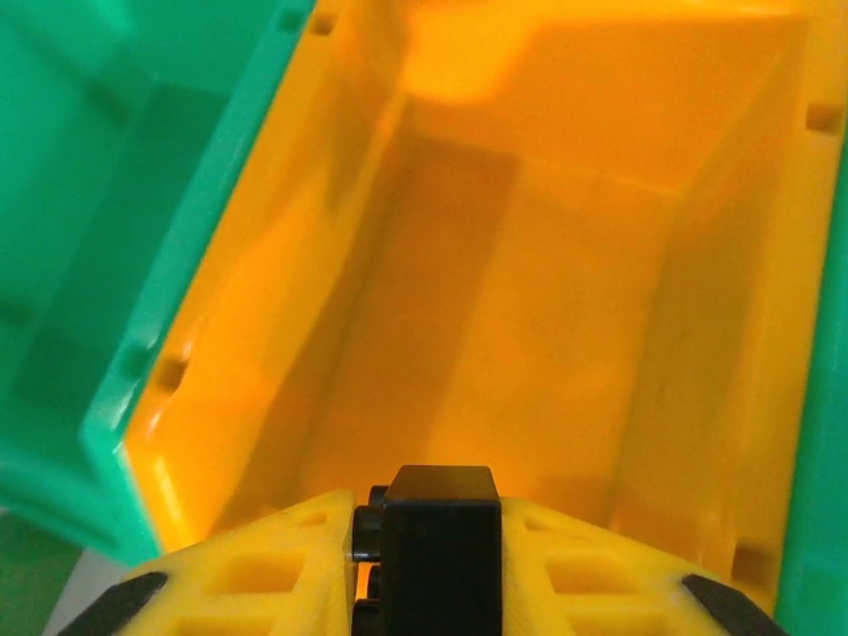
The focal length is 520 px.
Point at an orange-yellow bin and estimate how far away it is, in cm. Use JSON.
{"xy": [520, 241], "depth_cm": 18.5}
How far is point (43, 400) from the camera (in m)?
0.193
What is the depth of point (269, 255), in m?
0.123
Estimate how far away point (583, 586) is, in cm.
7.2
